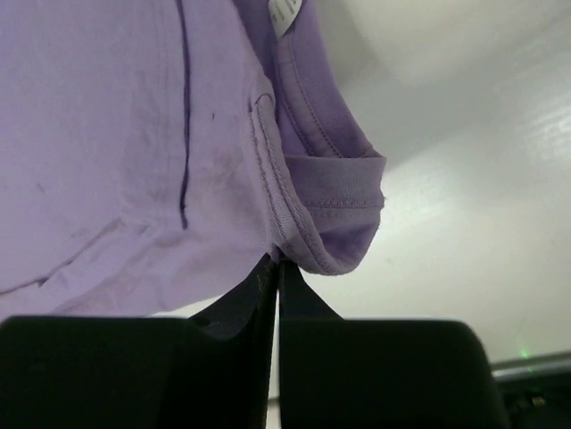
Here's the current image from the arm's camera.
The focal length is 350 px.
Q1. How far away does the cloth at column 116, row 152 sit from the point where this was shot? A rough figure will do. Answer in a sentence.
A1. Seen from the camera, the cloth at column 116, row 152 lies at a depth of 278 mm.

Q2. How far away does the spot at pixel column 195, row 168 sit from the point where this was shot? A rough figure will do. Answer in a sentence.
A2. Seen from the camera, the spot at pixel column 195, row 168 lies at a depth of 255 mm.

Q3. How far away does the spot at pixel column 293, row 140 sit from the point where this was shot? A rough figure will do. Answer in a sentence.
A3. Seen from the camera, the spot at pixel column 293, row 140 lies at a depth of 188 mm.

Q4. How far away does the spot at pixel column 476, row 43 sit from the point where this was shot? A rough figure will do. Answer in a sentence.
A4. Seen from the camera, the spot at pixel column 476, row 43 lies at a depth of 175 mm.

